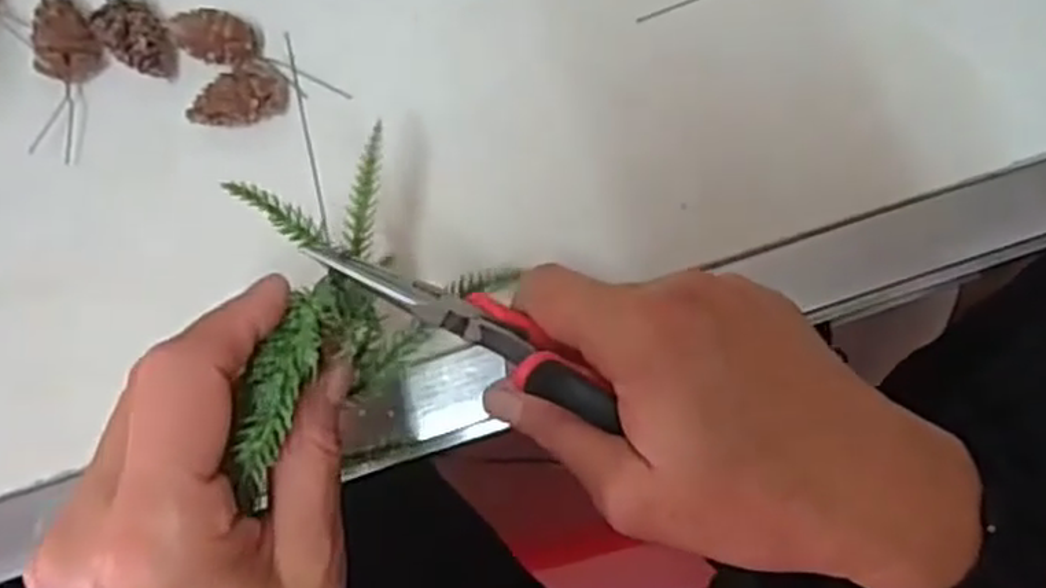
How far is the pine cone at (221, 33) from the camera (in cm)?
37.1
